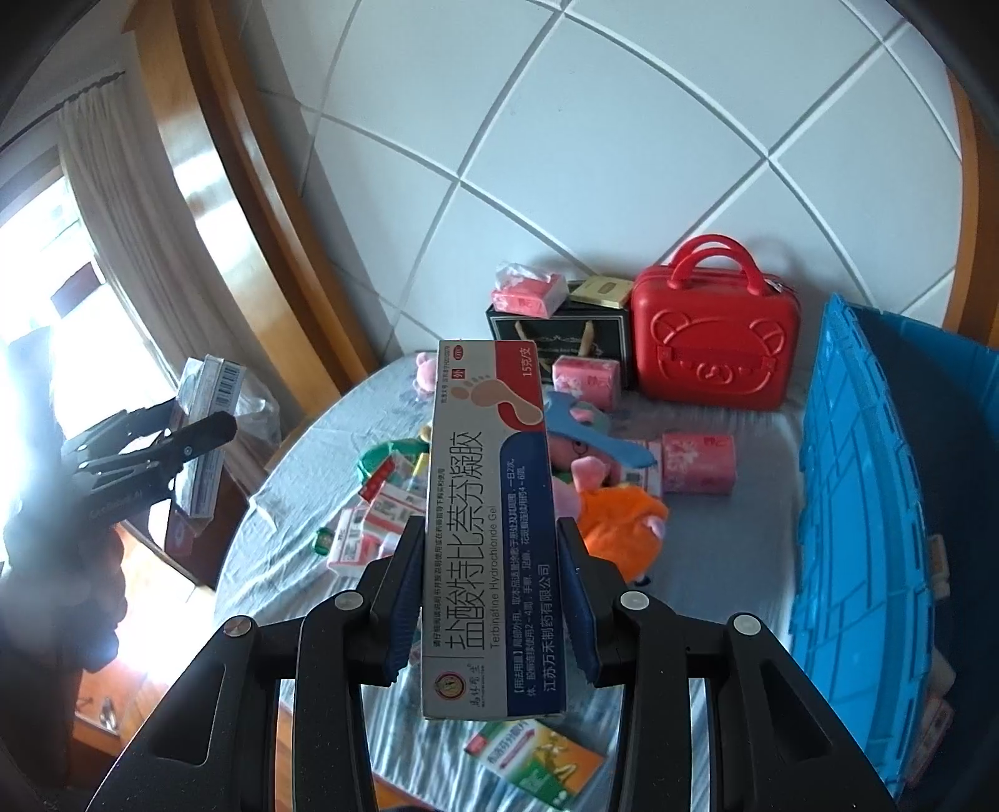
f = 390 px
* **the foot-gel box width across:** 4 centimetres
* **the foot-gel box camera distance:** 9 centimetres
